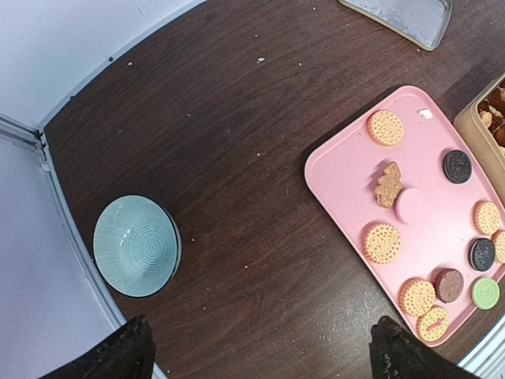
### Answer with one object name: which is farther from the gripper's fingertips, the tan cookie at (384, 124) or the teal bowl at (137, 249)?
The tan cookie.

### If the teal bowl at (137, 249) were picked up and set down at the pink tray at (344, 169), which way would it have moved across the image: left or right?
Right.

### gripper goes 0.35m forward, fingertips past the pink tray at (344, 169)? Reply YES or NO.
YES.

